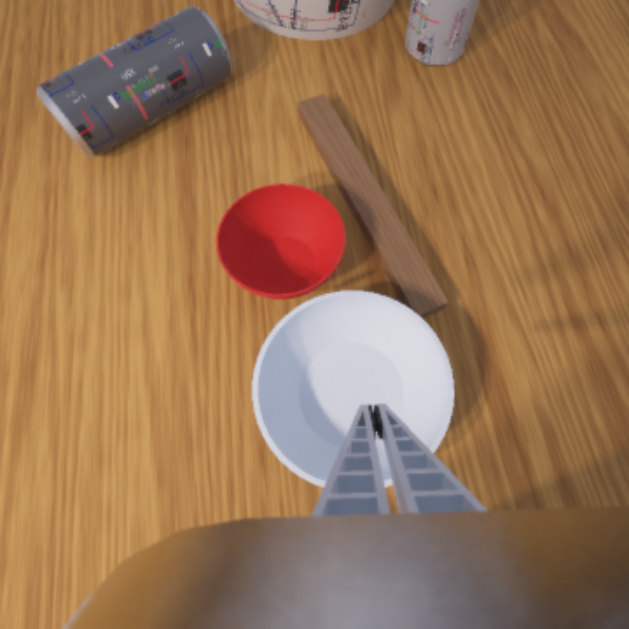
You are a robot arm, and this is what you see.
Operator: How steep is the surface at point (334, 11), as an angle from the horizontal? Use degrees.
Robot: 73°
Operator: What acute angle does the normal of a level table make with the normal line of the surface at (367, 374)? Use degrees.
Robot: 0°
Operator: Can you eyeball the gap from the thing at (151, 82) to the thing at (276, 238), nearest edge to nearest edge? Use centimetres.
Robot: 12 cm
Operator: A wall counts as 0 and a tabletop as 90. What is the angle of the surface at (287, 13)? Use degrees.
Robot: 17°
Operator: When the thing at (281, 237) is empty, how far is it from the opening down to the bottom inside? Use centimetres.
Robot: 3 cm
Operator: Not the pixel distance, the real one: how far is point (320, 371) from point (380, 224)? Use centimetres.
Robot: 11 cm
